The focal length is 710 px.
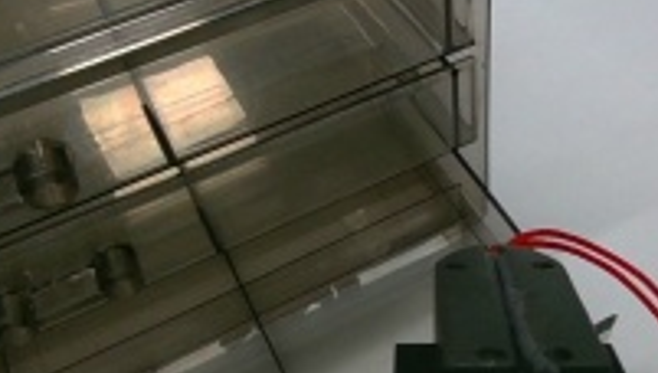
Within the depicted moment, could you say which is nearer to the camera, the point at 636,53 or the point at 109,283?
the point at 109,283

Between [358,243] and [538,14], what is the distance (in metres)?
0.141

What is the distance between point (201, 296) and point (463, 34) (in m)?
0.105

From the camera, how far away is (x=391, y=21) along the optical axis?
0.168 metres

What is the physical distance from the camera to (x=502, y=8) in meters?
0.307

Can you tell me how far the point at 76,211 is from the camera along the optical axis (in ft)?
0.546

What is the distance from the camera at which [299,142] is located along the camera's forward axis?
0.591 feet

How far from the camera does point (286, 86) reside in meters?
0.168

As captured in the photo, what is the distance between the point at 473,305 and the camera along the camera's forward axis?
0.091 m

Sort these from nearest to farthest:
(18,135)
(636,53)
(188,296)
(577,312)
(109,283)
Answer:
1. (577,312)
2. (18,135)
3. (109,283)
4. (188,296)
5. (636,53)

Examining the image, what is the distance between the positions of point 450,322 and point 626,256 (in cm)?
15.0

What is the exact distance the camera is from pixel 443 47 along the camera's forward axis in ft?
0.584

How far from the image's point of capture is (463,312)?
8.9cm

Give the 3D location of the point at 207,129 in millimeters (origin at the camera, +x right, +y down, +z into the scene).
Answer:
(-26, -12, 167)

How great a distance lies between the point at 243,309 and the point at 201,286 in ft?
0.050

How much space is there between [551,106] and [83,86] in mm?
174

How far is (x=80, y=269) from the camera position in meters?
0.176

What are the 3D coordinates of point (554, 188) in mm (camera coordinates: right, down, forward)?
(78, 0, 237)

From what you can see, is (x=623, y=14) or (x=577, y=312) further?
(x=623, y=14)

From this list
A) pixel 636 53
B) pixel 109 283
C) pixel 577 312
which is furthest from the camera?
pixel 636 53

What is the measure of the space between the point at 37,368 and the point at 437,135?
13.2 centimetres

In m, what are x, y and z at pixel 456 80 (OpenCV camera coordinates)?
(0.034, -0.028, 0.186)
